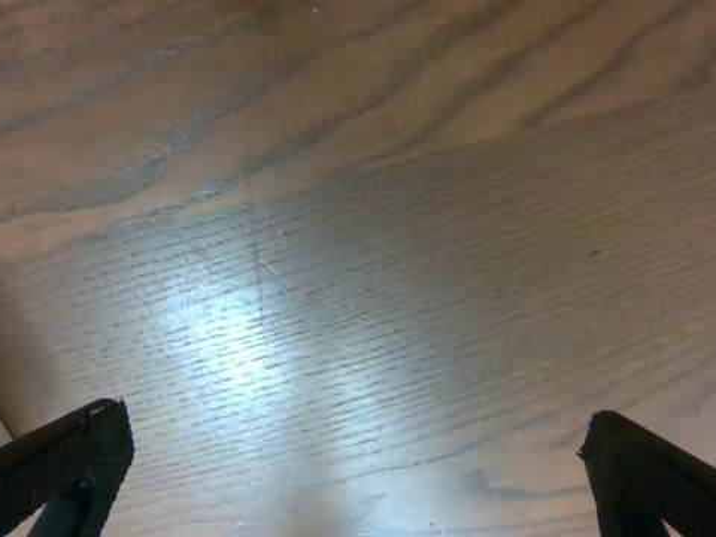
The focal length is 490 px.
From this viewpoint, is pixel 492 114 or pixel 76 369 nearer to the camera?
pixel 492 114

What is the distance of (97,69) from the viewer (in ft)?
0.565

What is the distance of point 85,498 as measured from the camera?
8.3 cm

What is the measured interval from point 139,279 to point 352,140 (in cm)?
10.8

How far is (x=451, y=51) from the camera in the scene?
7.14 inches

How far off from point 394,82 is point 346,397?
0.488ft

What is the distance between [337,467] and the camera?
0.856 ft

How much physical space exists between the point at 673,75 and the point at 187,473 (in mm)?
291

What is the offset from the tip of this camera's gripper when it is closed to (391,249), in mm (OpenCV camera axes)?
(16, -43, 117)

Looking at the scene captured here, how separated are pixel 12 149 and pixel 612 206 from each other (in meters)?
0.246

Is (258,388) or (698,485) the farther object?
(258,388)

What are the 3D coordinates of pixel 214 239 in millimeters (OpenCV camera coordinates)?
(-60, -12, 203)

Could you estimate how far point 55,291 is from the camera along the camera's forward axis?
205 millimetres

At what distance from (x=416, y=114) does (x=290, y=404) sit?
150mm

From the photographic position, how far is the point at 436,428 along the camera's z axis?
0.256m

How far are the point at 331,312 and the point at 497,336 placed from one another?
82mm

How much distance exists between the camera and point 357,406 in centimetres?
24.5

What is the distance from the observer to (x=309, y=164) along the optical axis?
0.636ft

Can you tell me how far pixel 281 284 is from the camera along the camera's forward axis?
214 mm

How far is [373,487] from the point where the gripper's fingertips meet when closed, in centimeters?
19.5

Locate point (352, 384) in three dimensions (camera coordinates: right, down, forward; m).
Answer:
(-0.003, 0.057, 0.240)

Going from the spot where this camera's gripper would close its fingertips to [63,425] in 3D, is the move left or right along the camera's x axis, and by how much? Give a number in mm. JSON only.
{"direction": "left", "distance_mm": 49}

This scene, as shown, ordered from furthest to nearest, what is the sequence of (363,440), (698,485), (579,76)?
1. (363,440)
2. (579,76)
3. (698,485)

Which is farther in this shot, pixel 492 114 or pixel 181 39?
pixel 492 114

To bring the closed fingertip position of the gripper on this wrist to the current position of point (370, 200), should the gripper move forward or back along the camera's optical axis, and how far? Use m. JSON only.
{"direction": "forward", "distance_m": 0.107}

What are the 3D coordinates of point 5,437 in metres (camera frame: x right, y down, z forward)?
(-0.170, 0.082, 0.230)

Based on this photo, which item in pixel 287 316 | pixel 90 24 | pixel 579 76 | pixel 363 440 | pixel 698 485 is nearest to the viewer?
pixel 698 485
